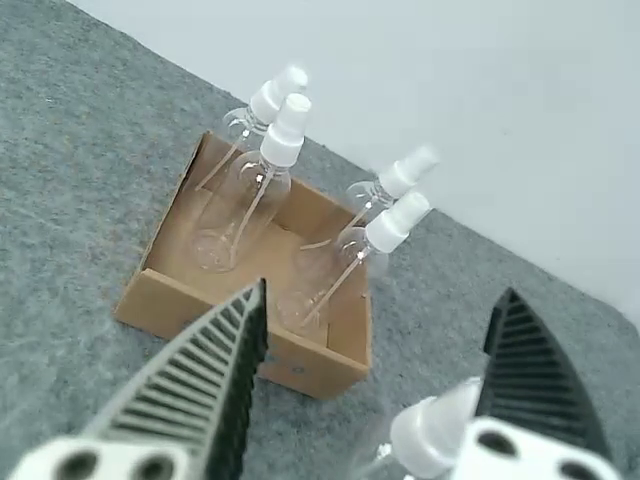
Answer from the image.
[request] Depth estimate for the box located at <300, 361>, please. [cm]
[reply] 36.1
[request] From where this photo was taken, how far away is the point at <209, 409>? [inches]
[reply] 3.5
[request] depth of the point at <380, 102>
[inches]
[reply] 23.7
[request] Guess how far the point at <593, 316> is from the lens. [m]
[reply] 0.768
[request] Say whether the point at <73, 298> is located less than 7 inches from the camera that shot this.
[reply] nope
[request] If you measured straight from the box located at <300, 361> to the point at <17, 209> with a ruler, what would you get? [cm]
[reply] 25.1
